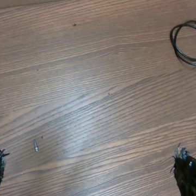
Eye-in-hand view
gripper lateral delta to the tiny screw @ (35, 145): Left 11.5cm.
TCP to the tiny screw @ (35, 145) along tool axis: 21.0cm.
